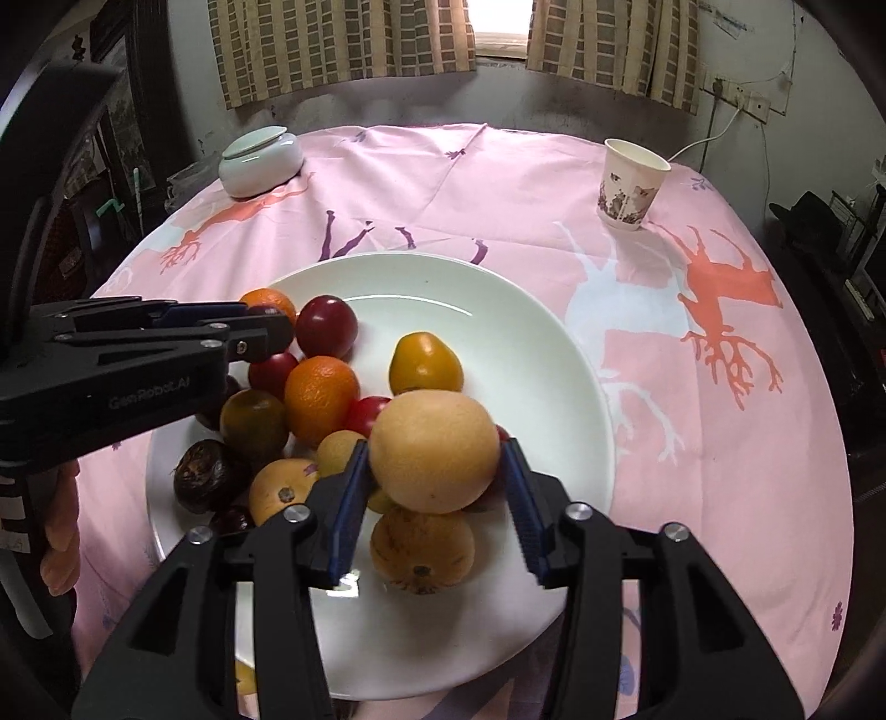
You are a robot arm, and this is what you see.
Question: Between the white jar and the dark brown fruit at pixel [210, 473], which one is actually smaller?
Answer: The dark brown fruit

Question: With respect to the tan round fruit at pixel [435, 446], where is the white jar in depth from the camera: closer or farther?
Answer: Farther

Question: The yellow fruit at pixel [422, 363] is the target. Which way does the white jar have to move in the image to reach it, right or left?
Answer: Right

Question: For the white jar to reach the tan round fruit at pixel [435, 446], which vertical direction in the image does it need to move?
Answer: Down

